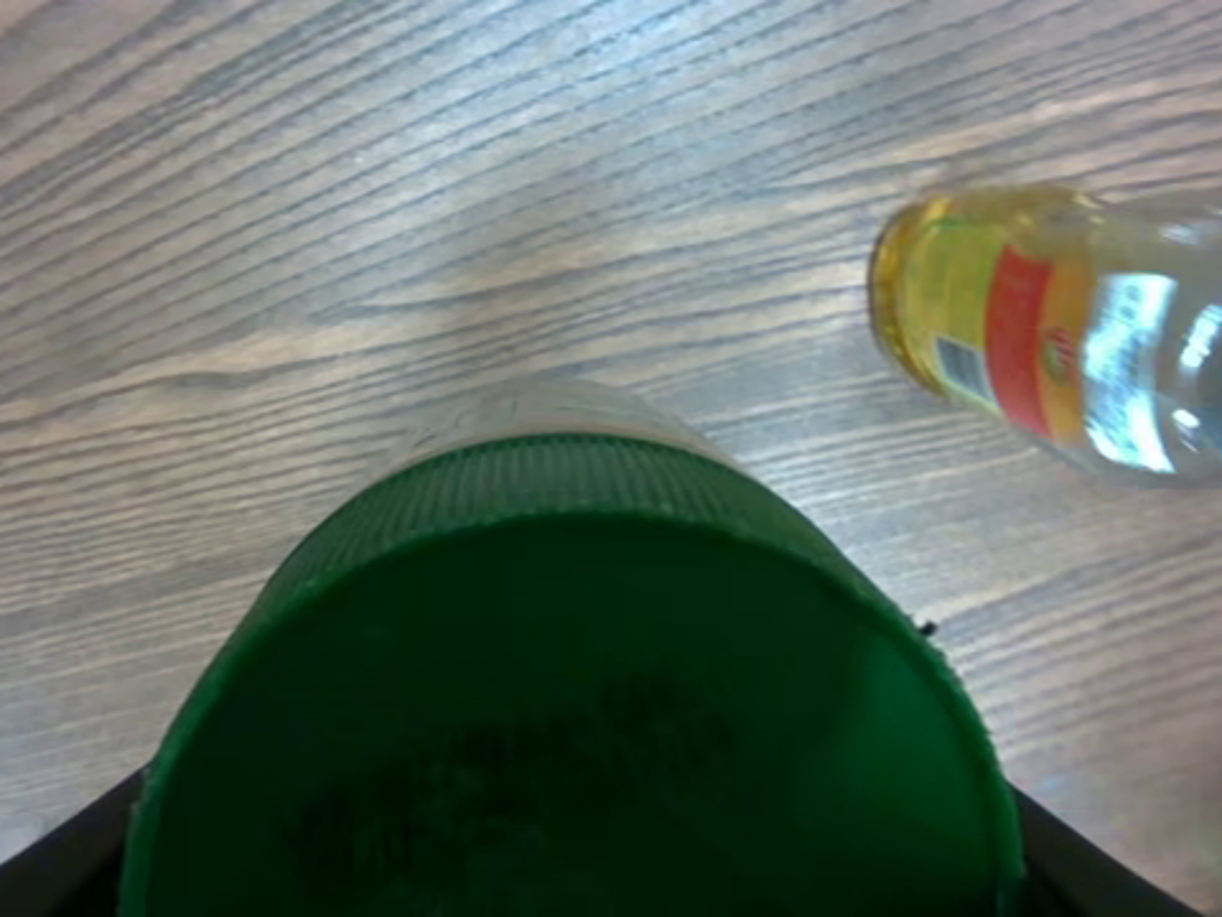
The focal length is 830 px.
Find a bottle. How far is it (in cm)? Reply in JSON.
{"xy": [1141, 327], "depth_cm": 14.8}
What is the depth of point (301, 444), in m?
0.290
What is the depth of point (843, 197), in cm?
26.5
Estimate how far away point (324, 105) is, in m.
0.256
